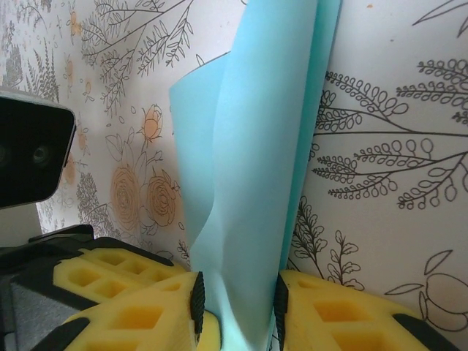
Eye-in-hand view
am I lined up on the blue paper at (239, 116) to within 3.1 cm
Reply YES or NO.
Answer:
NO.
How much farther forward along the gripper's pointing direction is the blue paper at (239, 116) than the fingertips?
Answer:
About 1.8 cm along the axis.
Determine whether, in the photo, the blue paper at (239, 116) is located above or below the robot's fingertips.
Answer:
The blue paper at (239, 116) appears above the robot's fingertips in the photo.
